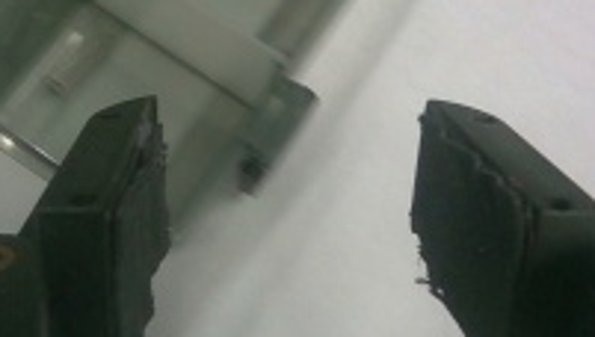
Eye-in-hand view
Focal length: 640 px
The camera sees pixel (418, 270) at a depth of 18.3 cm.
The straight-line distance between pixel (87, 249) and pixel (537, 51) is 16.9 cm.
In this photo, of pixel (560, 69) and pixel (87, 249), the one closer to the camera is pixel (87, 249).
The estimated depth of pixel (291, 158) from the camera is 18.4 cm.
